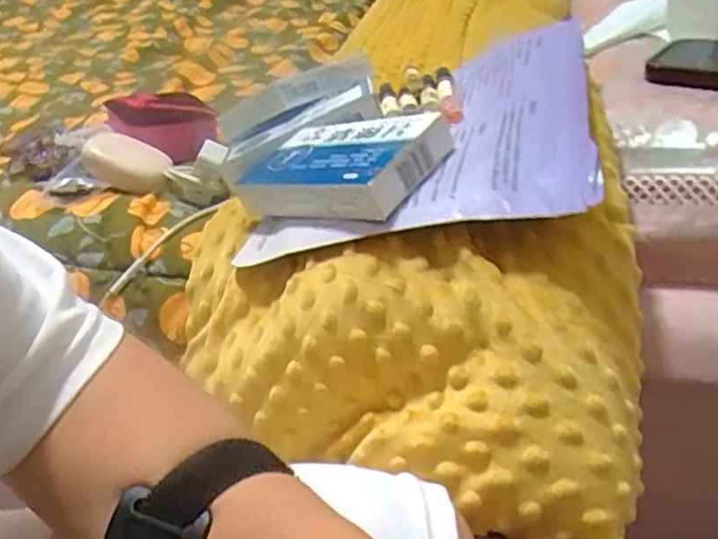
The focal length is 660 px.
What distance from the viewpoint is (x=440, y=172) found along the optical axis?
40.6 centimetres

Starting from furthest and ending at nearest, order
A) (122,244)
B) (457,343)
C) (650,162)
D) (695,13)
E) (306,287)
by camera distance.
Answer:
(695,13)
(122,244)
(650,162)
(306,287)
(457,343)

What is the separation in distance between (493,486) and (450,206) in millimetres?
151

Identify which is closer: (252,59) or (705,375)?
(705,375)

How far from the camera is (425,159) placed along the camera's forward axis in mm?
407

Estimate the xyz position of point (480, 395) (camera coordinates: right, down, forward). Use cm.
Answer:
(6.3, 6.6, 35.2)

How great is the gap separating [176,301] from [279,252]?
9.9 centimetres

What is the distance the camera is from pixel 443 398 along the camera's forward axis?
0.366 metres

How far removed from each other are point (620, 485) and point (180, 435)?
21.9 cm

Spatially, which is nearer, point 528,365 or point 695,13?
point 528,365

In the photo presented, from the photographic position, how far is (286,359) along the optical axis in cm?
39.8

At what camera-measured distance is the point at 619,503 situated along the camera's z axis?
0.332 m

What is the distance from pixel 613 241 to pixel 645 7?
16.95 inches

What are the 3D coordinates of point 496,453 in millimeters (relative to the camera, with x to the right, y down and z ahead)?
(69, 93, 341)

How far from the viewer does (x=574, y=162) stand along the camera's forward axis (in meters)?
0.375

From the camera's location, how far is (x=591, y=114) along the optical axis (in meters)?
0.425

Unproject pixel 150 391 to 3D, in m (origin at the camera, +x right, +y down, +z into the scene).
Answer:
(-0.083, 0.048, 0.259)

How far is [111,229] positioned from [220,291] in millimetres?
132

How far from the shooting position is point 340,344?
38.6 cm

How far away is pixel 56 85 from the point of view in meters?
0.828

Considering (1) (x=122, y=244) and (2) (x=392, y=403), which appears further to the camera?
(1) (x=122, y=244)

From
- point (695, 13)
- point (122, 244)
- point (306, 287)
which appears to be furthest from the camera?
point (695, 13)

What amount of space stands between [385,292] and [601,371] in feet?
0.394
